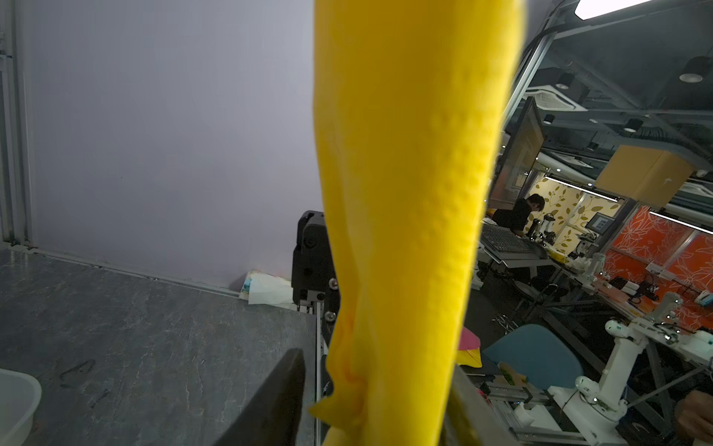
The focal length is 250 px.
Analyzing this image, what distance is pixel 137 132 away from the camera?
1.839ft

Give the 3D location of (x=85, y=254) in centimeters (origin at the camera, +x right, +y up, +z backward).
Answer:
(-69.6, -8.1, -63.0)

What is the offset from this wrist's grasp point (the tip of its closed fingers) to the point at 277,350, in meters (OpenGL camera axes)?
(-0.198, -0.238, -0.497)

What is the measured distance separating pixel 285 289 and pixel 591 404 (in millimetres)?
948

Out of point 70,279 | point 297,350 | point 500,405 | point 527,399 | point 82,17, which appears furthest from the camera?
point 527,399

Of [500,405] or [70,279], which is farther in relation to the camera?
[500,405]

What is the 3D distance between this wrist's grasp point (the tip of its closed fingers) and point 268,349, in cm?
58.3

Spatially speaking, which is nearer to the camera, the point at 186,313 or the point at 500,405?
the point at 186,313

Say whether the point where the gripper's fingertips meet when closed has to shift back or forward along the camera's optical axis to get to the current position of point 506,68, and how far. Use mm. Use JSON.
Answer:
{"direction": "back", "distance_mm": 51}

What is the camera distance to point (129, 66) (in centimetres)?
51.6

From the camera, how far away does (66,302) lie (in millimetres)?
498

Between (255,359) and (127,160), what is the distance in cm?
51.6

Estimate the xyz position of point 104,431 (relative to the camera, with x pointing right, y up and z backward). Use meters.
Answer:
(-0.380, -0.292, -0.370)

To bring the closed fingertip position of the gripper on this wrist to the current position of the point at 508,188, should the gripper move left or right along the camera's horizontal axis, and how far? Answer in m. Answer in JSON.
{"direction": "right", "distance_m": 0.391}

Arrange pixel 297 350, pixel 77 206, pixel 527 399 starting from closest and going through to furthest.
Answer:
1. pixel 297 350
2. pixel 77 206
3. pixel 527 399

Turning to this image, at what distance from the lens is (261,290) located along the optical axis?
67.2cm

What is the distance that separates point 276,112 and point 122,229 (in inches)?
18.66

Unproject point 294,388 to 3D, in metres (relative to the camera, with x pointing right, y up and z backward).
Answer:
(-0.023, -0.055, -0.088)

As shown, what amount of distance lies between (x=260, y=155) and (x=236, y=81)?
0.508 ft

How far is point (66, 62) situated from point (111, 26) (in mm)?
116

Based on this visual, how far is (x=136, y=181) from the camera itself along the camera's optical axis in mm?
595

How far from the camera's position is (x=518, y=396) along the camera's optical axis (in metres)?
0.756

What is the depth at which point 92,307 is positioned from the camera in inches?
20.04

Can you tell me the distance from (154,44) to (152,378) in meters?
0.604

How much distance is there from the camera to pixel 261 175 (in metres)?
0.639

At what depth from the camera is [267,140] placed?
0.611 m
